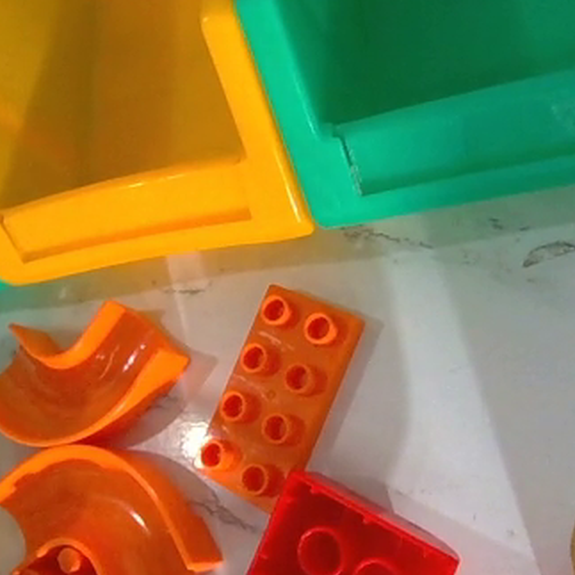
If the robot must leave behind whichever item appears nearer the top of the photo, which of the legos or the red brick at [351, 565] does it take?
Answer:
the red brick
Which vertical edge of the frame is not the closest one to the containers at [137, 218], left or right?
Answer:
right
